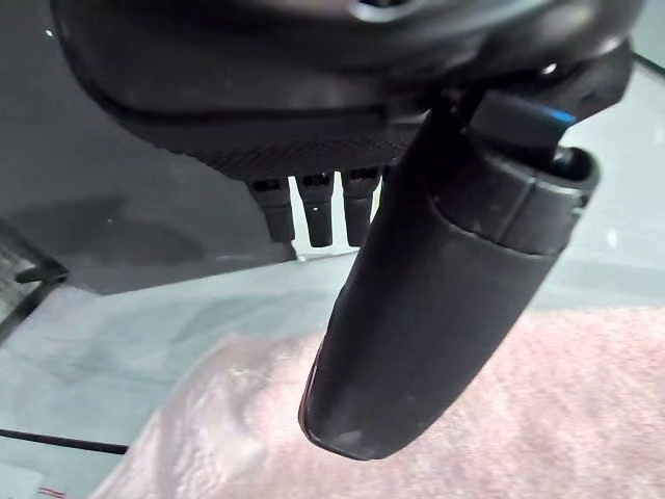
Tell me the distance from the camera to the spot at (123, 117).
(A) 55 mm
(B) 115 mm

A

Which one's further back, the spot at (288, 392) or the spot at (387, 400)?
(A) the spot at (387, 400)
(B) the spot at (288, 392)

B

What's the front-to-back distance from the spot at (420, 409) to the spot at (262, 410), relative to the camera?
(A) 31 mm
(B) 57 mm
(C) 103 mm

C

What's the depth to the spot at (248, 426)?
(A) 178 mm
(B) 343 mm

A

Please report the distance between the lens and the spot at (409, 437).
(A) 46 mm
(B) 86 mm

B

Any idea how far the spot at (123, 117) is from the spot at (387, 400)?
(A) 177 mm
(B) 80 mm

B

